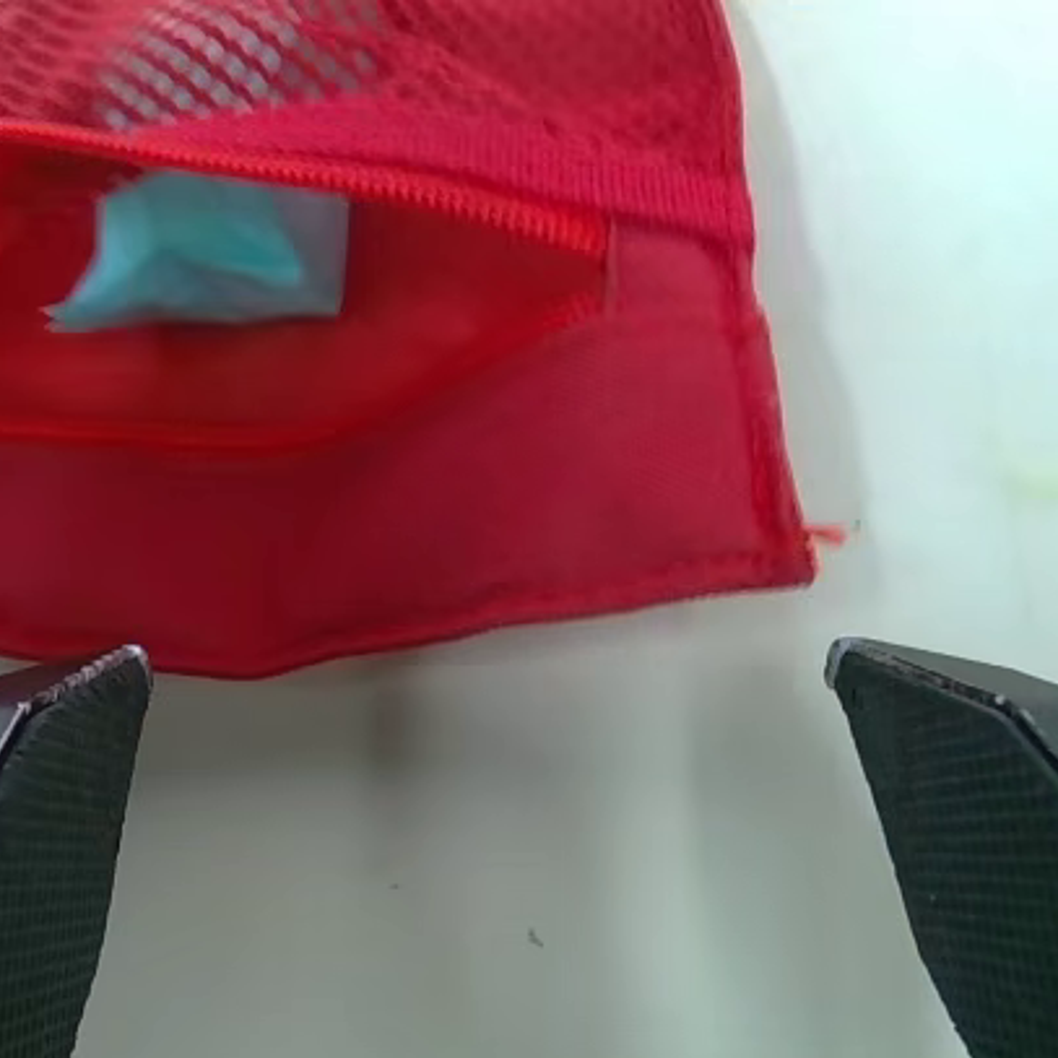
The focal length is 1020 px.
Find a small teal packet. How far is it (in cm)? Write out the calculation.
Position in the image: (201, 248)
Edges: (97, 253), (346, 240)
Span in pixels = sqrt((346 - 97)^2 + (253 - 240)^2) = 249 px
Physical span: about 3.5 cm
Distance from the camera = focal length * physical span / span in pixels = 1020 * 3.5 / 249 = 14.3 cm
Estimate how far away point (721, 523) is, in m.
0.118
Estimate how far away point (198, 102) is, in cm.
14.6
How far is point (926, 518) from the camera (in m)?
0.119
